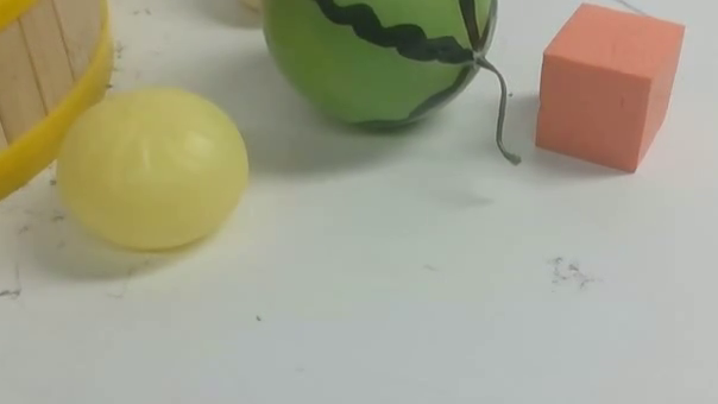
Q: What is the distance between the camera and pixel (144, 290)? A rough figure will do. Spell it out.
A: Thirty-four centimetres.
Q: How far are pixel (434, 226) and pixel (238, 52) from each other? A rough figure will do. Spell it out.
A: Thirteen centimetres.
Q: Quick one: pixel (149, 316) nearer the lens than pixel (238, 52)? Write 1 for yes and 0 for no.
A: 1
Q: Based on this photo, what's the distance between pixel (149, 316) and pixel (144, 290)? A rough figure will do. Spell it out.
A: One centimetre.
